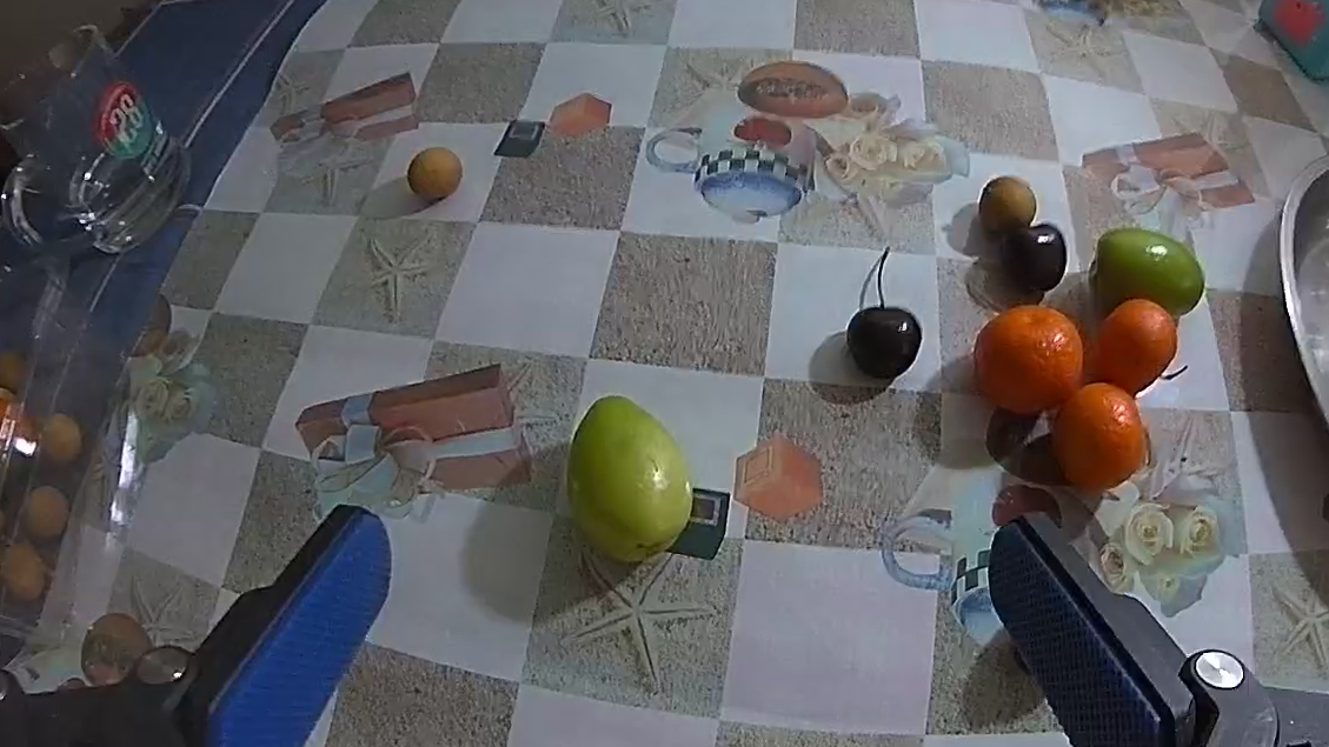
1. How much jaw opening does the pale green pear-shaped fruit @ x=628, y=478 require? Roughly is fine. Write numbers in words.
Thirty-eight millimetres
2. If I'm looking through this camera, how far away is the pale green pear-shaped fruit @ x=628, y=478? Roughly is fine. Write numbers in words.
Two hundred sixteen millimetres
